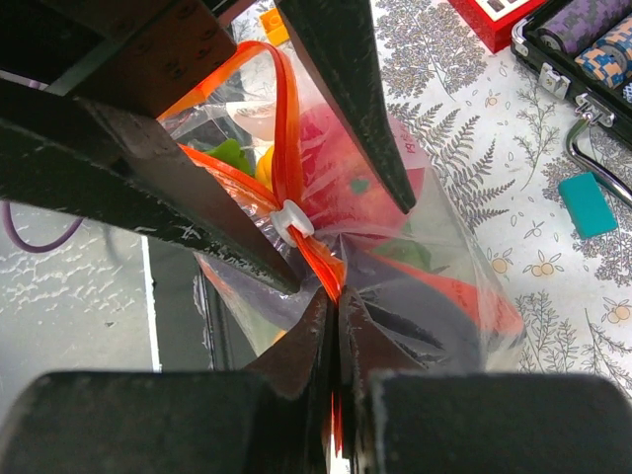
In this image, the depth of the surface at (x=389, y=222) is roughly 17 centimeters.
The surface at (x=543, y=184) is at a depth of 35 centimeters.
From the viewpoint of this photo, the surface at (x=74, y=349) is 47 centimeters away.
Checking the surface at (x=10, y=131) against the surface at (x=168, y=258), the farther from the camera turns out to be the surface at (x=168, y=258).
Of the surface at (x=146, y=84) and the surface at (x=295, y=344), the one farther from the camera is the surface at (x=146, y=84).
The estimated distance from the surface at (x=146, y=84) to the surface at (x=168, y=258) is 36 centimeters.
